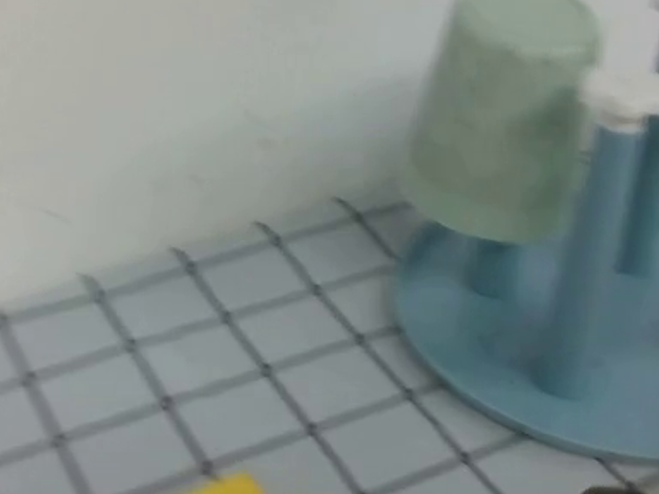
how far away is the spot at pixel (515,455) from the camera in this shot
439 mm

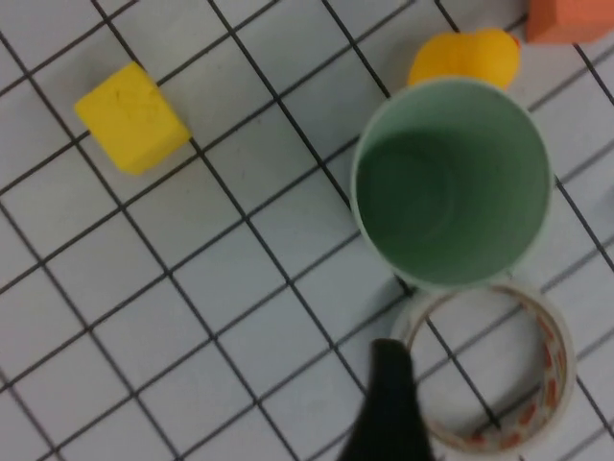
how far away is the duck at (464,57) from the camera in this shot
275 mm

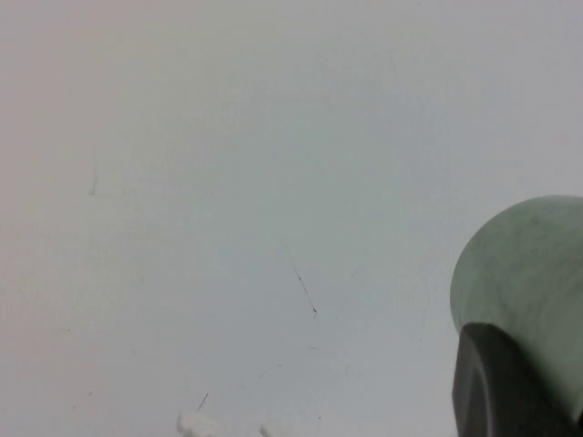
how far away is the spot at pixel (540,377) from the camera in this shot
91 mm

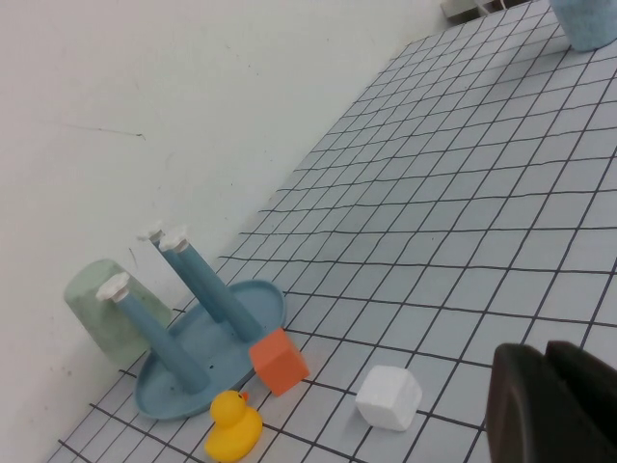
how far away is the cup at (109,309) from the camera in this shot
553 mm

